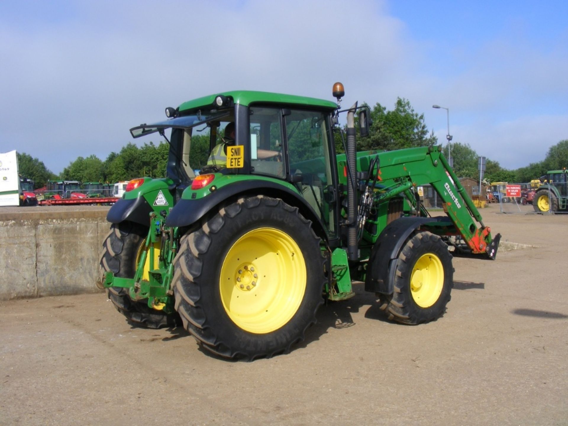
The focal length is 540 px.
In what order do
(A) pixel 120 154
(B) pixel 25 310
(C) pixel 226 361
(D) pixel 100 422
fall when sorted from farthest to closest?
(A) pixel 120 154 → (B) pixel 25 310 → (C) pixel 226 361 → (D) pixel 100 422

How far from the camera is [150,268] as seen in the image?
5.62m

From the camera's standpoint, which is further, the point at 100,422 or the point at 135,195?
the point at 135,195

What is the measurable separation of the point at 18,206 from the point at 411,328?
1049 cm

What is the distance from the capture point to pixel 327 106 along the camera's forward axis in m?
6.02

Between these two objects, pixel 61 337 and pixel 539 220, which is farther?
pixel 539 220

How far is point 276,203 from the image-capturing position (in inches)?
200

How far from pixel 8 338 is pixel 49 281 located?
7.44 feet

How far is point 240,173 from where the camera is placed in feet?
17.2

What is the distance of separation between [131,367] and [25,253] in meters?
4.02

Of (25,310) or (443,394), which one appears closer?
(443,394)

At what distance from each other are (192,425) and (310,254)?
2.12 meters

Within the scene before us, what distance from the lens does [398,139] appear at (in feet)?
123

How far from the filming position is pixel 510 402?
406 centimetres

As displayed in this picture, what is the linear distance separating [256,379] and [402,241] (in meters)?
2.50

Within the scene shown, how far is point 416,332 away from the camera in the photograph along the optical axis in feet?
19.7

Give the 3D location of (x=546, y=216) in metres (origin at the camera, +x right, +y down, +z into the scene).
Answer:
(12.47, 0.19, 25.77)

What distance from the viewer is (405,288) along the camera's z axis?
611 cm

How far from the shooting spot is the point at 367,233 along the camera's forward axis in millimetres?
7051

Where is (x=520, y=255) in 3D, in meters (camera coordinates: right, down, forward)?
(5.50, 0.98, 12.64)

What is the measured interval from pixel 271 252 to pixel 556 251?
10.1 metres

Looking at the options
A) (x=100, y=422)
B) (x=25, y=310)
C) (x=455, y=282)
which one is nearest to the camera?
(x=100, y=422)

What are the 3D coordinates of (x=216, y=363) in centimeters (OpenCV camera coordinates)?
(-62, 138, 497)
